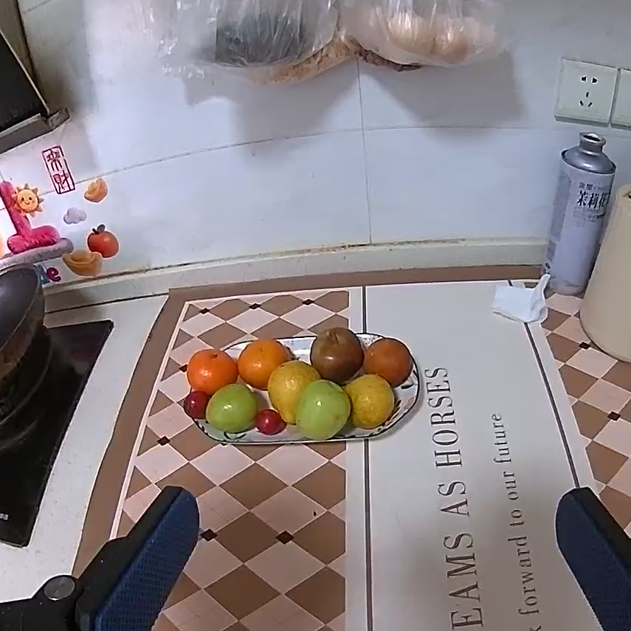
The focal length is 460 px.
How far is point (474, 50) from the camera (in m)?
0.390
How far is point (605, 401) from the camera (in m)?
0.520
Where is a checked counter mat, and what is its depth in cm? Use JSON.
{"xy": [260, 550], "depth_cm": 42.1}
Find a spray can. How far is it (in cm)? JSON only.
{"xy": [579, 214], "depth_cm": 55.8}
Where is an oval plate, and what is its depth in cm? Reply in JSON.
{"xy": [409, 404], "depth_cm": 51.1}
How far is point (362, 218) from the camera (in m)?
0.658
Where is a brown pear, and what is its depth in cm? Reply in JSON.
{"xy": [335, 353], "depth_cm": 51.6}
